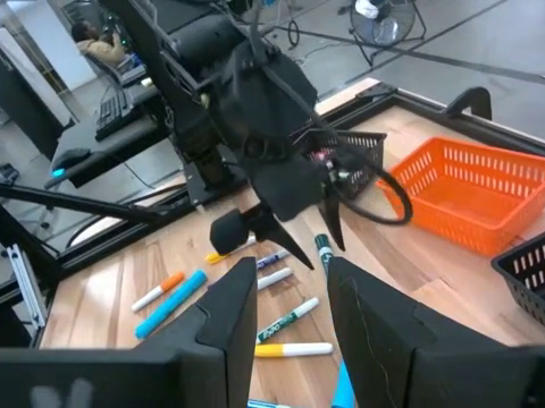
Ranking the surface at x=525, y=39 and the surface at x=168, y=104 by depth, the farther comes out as the surface at x=525, y=39.
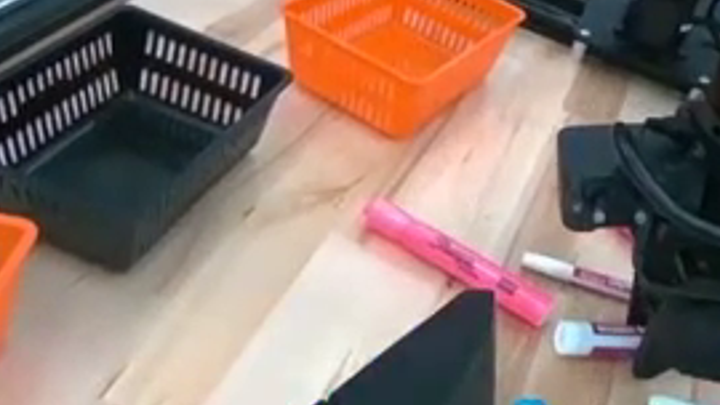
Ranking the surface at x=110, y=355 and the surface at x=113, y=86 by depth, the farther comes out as the surface at x=113, y=86.
